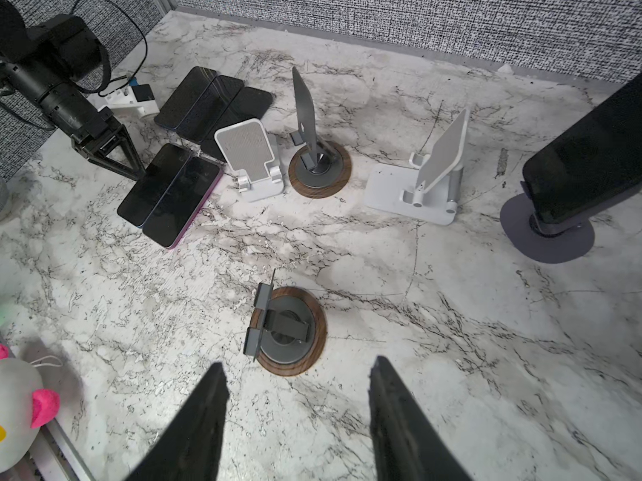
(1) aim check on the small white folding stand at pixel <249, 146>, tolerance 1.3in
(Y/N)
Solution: N
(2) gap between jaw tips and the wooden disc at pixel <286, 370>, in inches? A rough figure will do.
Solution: 10
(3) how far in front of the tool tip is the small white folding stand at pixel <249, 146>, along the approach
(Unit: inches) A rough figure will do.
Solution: 13
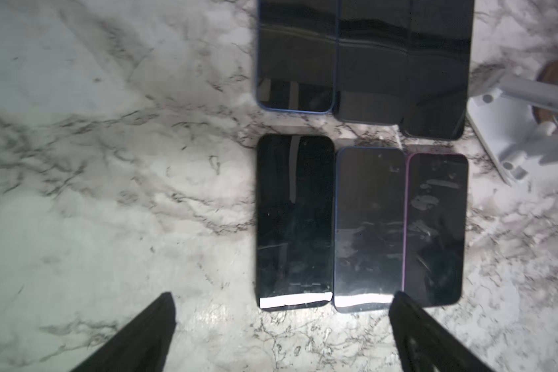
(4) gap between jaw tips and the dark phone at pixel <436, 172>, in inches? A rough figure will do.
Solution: 8
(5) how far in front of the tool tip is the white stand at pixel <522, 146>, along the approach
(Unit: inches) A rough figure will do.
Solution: 6
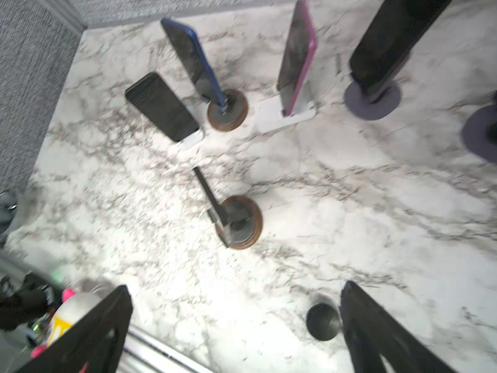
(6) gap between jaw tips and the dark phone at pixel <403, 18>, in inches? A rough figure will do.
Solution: 13
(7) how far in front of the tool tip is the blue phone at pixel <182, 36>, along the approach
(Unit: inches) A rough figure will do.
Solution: 11
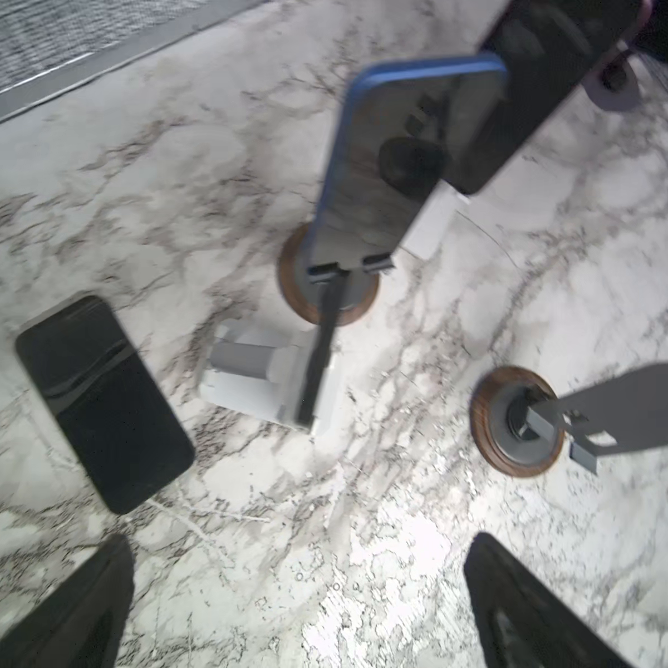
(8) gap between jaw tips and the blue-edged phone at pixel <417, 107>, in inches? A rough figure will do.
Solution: 6
